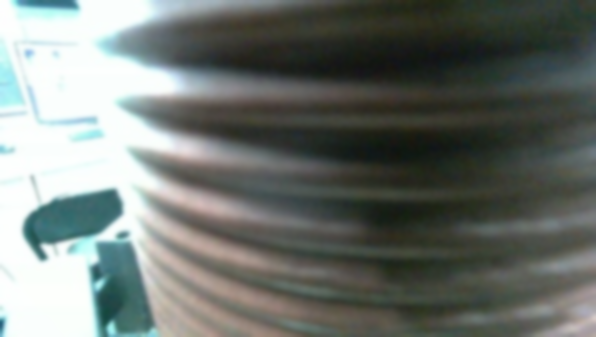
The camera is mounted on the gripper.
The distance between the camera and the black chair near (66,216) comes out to 0.82 metres.
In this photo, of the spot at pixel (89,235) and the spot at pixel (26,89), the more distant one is the spot at pixel (26,89).
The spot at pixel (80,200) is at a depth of 0.81 metres.
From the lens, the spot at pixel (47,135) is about 1.38 metres away.
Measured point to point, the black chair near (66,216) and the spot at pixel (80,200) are 0.07 metres apart.
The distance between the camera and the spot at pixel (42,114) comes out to 1.41 metres.
